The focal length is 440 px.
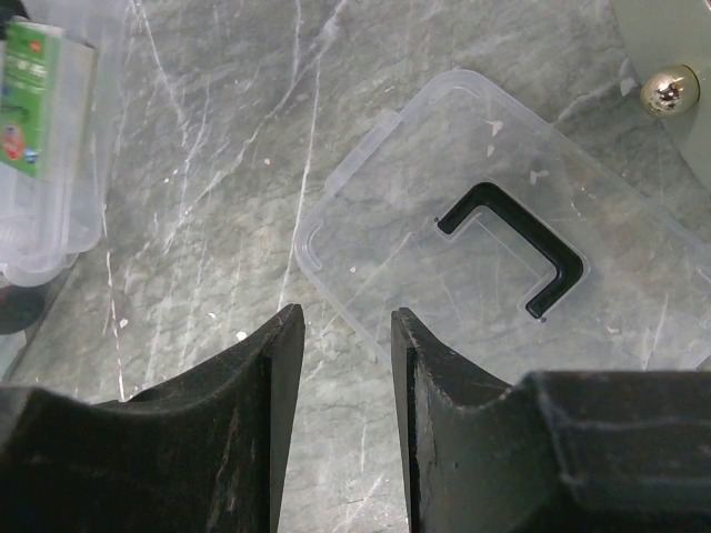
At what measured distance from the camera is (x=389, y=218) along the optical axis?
0.967 ft

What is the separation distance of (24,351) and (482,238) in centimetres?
40.4

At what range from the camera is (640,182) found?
0.251m

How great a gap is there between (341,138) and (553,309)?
0.182 meters

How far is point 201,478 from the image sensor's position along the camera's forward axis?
0.063 metres

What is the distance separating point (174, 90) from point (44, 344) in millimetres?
248

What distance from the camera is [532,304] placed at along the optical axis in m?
0.240

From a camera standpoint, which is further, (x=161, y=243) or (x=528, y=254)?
(x=161, y=243)

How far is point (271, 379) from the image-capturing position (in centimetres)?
10.3

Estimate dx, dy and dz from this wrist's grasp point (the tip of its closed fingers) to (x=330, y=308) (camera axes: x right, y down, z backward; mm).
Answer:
(-20, 14, -151)

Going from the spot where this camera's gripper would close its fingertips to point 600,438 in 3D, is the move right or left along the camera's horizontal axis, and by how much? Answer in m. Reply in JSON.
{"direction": "right", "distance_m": 0.020}

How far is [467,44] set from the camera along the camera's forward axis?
0.291 meters

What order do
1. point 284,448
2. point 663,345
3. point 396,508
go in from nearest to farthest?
point 284,448 → point 663,345 → point 396,508

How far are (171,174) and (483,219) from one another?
25.1 centimetres

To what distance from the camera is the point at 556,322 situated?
257 mm

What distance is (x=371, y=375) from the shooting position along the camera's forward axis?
287 millimetres

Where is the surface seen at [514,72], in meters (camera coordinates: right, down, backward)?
(0.097, -0.123, -0.280)

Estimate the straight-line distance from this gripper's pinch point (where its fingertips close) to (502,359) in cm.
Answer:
15.0

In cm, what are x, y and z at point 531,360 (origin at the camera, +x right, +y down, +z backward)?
(10.0, 5.8, -25.9)

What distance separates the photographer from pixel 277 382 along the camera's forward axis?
0.109m

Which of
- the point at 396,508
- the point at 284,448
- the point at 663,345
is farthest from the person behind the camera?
the point at 396,508

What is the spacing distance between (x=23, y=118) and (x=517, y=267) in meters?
0.253

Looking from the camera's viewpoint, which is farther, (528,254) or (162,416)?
(528,254)

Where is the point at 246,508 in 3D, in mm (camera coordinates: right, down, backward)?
(-23, 47, -83)

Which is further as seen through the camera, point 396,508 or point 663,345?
point 396,508

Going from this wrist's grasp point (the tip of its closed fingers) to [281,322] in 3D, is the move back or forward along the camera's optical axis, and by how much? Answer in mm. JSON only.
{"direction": "back", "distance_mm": 22}

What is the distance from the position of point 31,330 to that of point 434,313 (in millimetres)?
357
